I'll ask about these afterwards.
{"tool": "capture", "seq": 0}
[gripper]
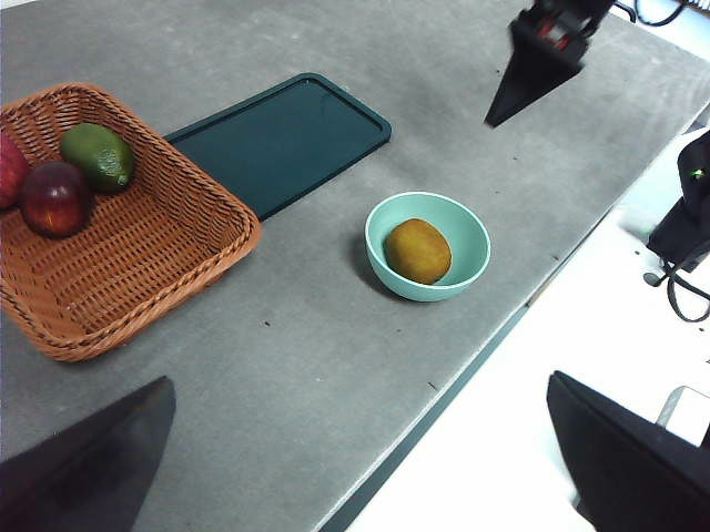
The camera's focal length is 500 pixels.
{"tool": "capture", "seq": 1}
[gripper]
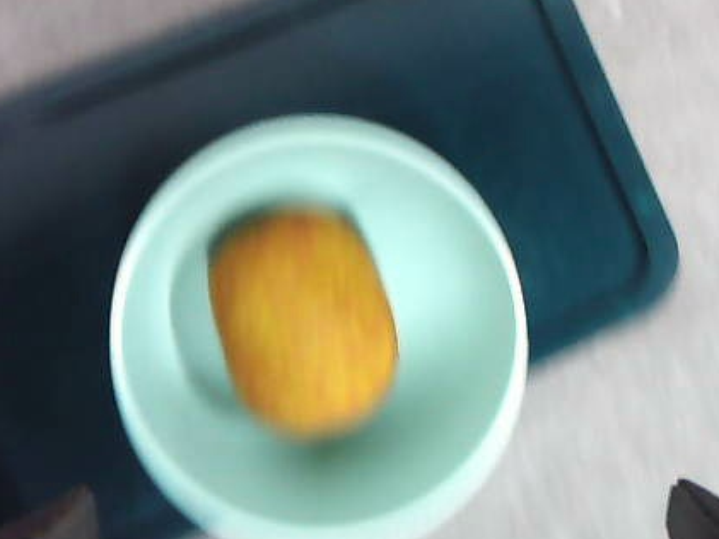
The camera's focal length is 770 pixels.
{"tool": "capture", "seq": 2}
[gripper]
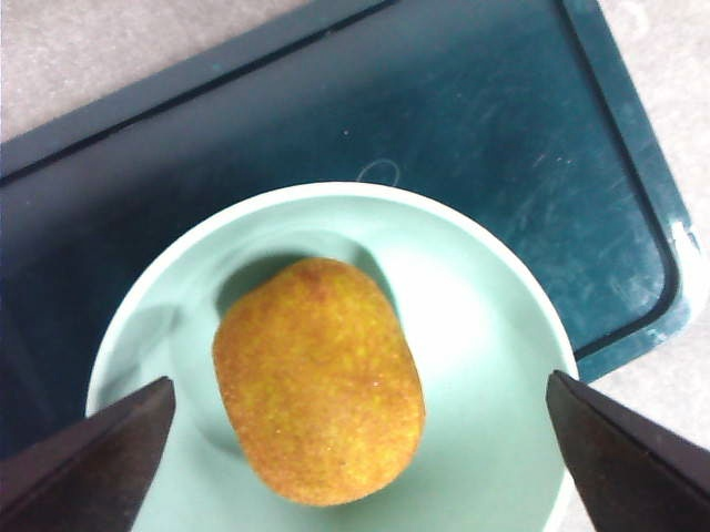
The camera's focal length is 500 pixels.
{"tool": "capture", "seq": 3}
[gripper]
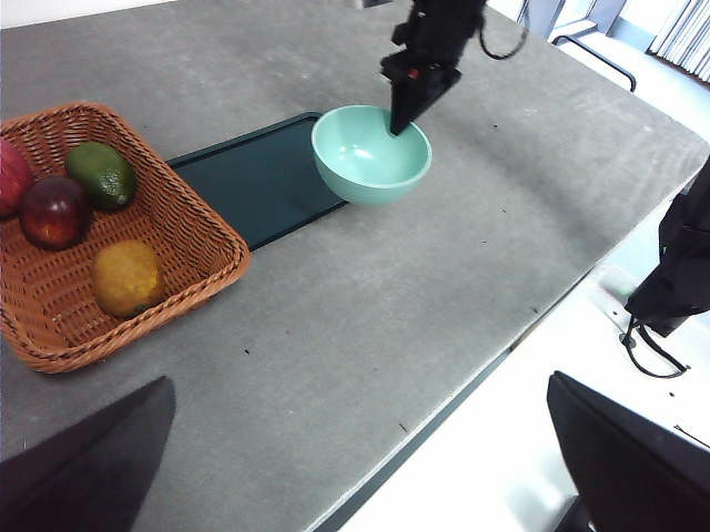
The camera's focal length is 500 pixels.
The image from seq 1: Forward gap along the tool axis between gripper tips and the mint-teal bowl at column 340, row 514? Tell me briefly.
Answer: About 0.098 m, forward only.
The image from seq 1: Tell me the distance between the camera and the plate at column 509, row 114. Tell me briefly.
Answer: Its depth is about 0.298 m.
